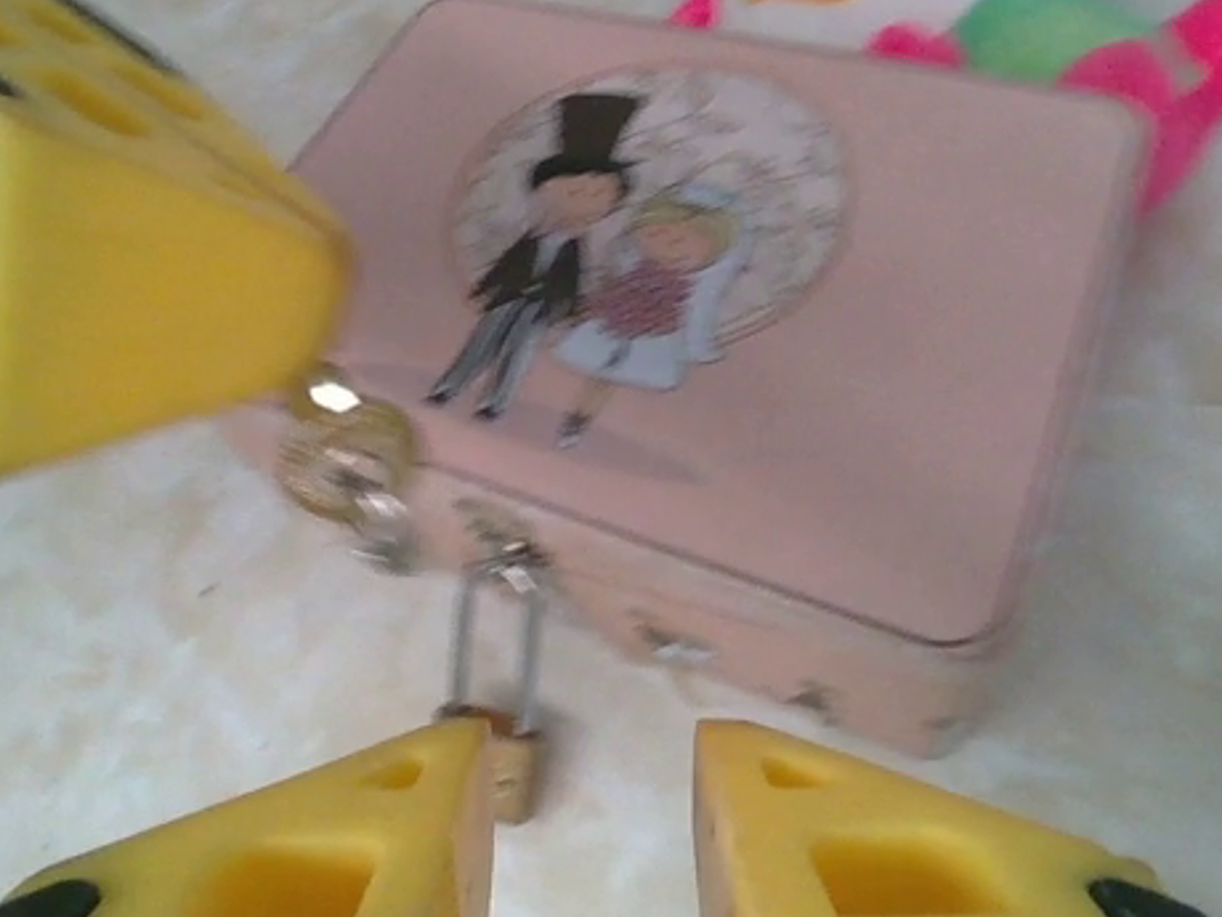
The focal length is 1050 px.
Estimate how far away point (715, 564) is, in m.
0.235
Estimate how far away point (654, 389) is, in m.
0.265
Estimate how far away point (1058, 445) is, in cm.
23.8
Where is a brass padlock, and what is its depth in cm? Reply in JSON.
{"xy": [519, 564], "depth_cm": 27.8}
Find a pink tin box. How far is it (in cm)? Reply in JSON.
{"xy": [737, 312], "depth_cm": 27.4}
